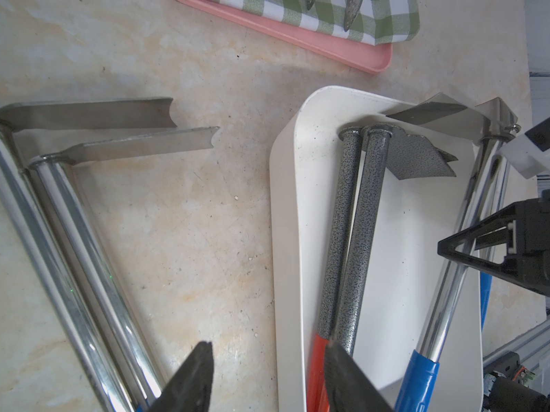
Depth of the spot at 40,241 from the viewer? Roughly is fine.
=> 0.15 meters.
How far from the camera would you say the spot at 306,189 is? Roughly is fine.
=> 0.28 meters.
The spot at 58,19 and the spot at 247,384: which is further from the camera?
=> The spot at 247,384.
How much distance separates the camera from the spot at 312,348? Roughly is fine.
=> 0.27 meters.
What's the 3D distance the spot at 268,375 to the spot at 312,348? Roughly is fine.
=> 0.06 meters.
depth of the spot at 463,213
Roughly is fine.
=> 0.26 meters.
